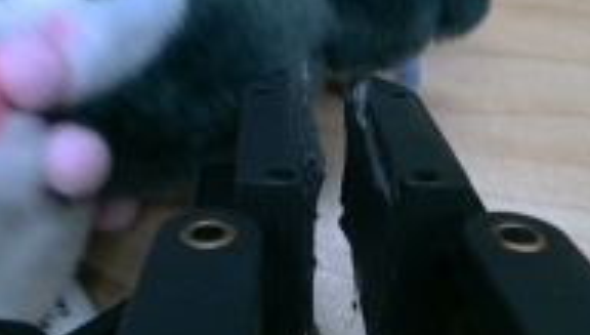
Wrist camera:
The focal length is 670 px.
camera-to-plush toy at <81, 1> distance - 9.0 cm
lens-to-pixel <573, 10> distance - 17.1 cm
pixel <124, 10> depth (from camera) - 9.1 cm
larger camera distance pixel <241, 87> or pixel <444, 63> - pixel <444, 63>
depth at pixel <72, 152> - 9.1 cm
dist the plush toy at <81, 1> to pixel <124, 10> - 0.6 cm
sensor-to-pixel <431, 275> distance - 7.6 cm
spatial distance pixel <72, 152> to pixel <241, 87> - 2.5 cm
